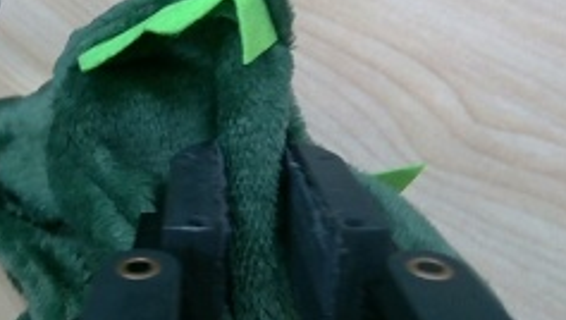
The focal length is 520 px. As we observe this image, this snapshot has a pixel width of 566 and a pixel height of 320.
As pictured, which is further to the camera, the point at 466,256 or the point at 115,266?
the point at 466,256

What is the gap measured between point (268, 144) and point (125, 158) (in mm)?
33

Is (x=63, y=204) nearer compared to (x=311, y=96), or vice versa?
(x=63, y=204)

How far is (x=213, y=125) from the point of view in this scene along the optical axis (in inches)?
4.39

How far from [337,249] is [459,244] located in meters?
0.11

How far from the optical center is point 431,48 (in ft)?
0.72

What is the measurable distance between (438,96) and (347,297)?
0.478 ft

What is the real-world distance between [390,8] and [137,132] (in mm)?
157

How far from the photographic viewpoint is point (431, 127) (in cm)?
19.7

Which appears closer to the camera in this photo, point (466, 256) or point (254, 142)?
point (254, 142)

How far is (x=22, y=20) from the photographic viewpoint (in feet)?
0.87

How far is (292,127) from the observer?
4.44 inches

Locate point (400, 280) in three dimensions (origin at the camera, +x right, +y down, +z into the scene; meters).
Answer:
(0.014, 0.015, 0.067)

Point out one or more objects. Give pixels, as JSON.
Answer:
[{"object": "bright green tag", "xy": [180, 22]}]

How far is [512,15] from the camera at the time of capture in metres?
0.22

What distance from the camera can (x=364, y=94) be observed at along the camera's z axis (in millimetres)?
209

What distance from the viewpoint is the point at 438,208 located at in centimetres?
17.9

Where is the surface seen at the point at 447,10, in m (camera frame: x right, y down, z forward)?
(0.068, -0.063, 0.229)
